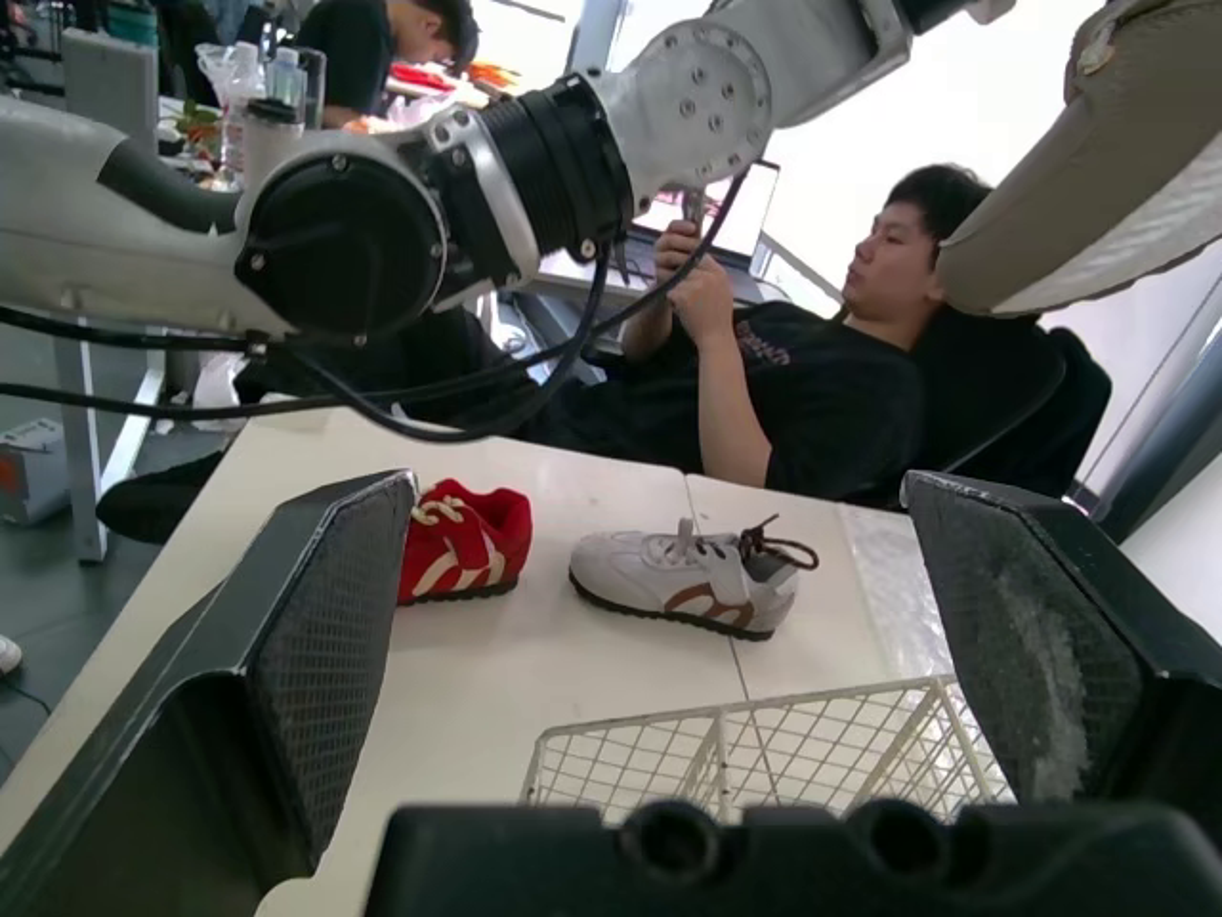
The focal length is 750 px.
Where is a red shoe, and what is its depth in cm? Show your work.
Location: (468, 539)
Endpoints: (459, 598), (476, 494)
Apparent size = √((476 − 459)² + (598 − 494)²) = 105 px
Physical size ≈ 7.2 cm
Distance = focal length × physical size / apparent size = 750 × 7.2 / 105 = 51.4 cm
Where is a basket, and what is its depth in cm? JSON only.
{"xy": [898, 740], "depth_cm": 30.2}
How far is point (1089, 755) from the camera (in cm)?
6.5
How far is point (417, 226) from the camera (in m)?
0.247
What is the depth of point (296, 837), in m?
0.069
